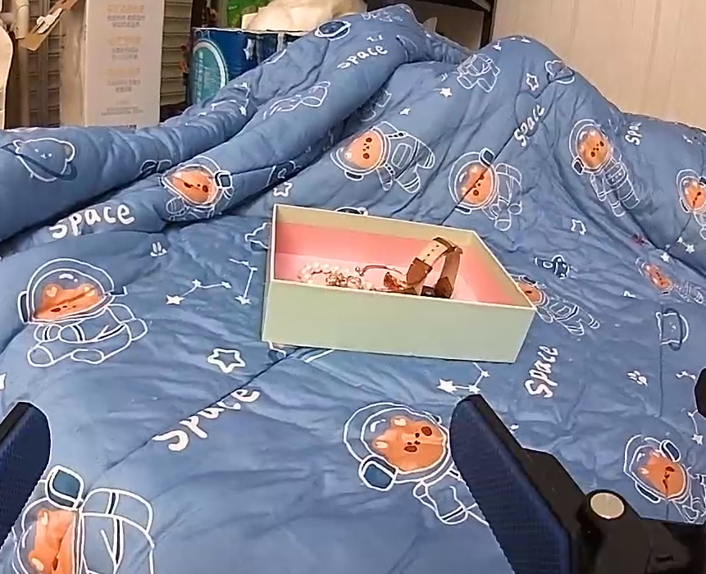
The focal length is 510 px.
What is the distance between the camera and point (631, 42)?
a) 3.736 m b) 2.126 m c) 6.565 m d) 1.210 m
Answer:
d
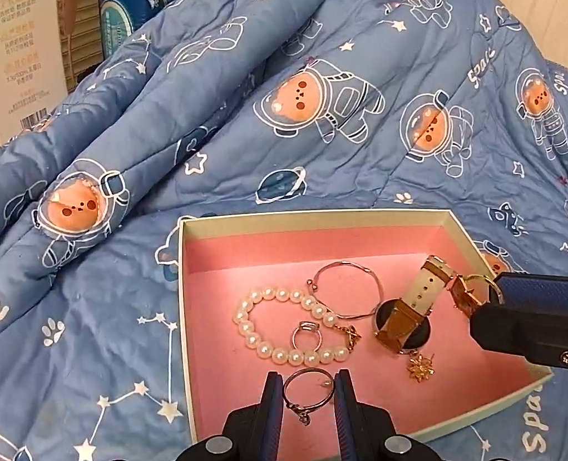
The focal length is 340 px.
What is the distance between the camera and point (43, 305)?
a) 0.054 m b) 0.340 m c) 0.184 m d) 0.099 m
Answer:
c
